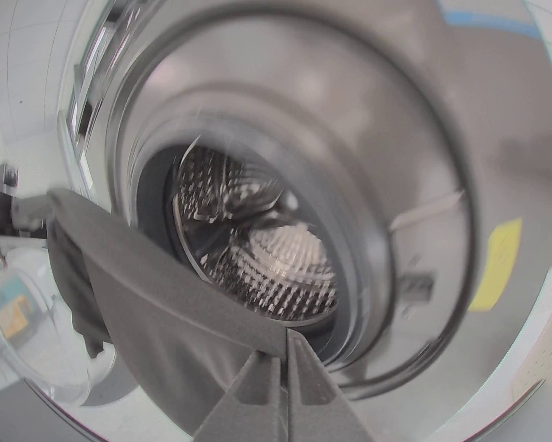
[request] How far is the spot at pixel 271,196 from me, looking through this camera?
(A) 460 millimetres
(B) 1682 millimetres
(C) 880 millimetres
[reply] A
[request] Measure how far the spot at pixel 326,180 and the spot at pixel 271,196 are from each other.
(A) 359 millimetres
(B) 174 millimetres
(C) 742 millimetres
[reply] A
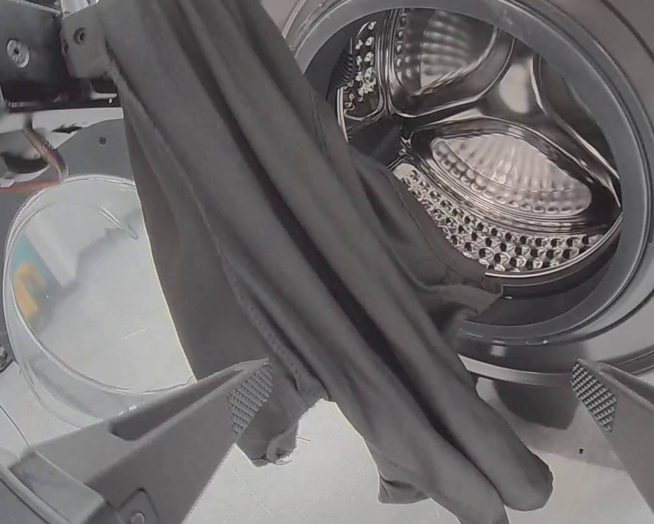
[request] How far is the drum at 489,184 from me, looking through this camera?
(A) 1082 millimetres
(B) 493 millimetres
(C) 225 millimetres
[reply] B
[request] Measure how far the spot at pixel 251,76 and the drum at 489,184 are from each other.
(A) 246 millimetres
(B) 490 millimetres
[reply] B
